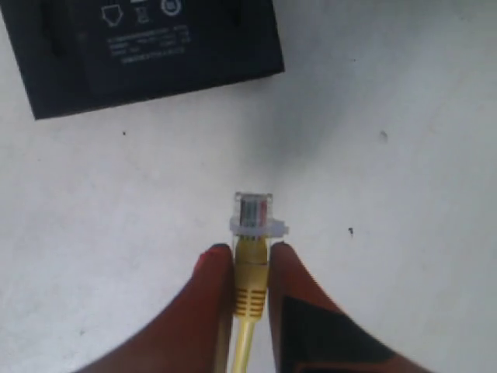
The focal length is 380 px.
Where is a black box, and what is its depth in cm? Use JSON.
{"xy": [90, 54], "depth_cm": 11.9}
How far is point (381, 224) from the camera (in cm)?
16.7
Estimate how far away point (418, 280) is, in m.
0.17
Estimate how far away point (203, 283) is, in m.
0.09
